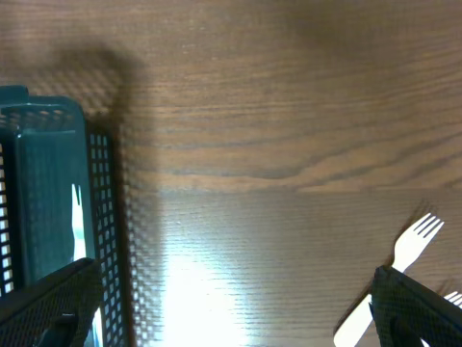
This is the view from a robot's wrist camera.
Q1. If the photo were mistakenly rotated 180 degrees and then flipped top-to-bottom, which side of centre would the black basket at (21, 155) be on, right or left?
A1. Right.

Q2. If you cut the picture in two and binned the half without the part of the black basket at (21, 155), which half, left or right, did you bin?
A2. Right.

